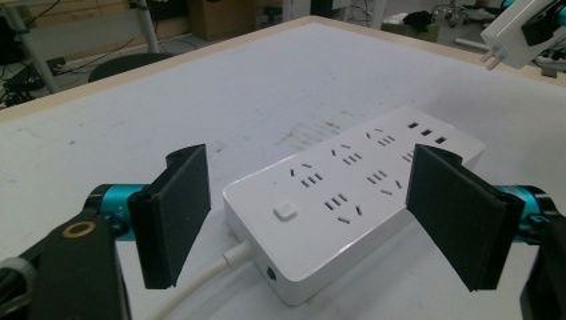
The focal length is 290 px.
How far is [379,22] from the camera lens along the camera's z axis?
2047mm

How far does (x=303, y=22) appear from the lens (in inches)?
24.79

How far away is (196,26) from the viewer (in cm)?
243.9

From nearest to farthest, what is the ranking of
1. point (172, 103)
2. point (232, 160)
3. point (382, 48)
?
1. point (232, 160)
2. point (172, 103)
3. point (382, 48)

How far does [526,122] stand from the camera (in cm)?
33.3

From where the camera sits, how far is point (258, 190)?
20.2 centimetres

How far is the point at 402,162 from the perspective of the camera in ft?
0.75

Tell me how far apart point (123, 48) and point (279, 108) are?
2241 millimetres

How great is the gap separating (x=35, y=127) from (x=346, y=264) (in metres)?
0.35

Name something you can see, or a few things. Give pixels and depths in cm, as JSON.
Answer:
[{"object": "table", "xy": [167, 100], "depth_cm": 35.5}, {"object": "white charger", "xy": [517, 34], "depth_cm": 24.3}]

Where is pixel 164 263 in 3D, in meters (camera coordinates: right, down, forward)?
(-0.030, 0.026, 0.073)

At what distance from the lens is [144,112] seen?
33.3 centimetres

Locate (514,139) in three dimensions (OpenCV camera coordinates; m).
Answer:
(0.247, -0.022, 0.306)

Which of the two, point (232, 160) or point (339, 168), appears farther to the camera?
point (232, 160)

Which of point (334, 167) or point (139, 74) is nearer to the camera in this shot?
point (334, 167)

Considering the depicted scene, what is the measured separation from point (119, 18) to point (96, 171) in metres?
1.67

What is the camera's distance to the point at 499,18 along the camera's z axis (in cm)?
25.4

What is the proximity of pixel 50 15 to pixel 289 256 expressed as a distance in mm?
2268
